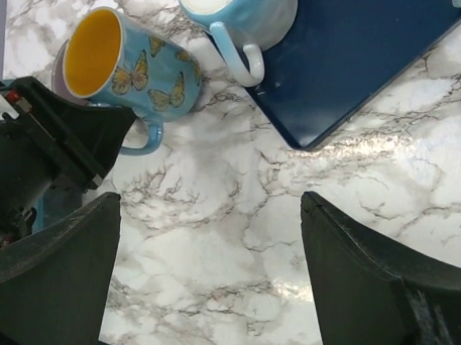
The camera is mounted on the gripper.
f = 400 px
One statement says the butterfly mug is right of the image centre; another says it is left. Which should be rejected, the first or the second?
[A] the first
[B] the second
[A] the first
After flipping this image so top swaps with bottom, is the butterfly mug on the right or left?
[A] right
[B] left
[B] left
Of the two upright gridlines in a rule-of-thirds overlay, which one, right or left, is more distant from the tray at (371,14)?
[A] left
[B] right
[A] left
